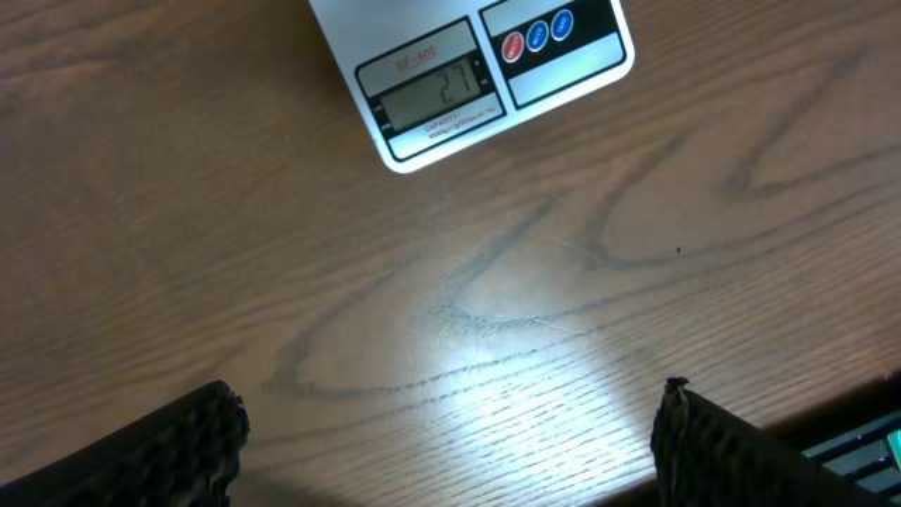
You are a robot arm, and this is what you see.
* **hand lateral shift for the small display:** 4 millimeters left
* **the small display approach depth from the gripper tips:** 192 millimeters
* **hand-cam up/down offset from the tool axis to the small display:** 45 millimeters up
